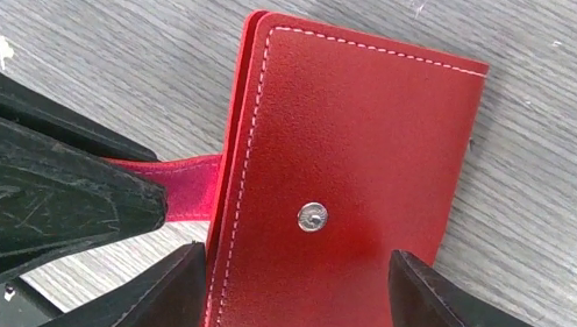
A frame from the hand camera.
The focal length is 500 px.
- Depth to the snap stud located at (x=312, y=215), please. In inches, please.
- ~5.7 inches
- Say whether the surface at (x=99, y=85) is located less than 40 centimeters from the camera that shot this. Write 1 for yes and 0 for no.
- 1
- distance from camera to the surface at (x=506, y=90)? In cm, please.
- ~16.1 centimeters
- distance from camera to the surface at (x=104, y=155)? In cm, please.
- ~12.8 centimeters
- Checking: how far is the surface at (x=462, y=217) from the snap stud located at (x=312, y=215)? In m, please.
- ~0.059 meters
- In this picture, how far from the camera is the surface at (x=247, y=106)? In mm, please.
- ~133 millimeters
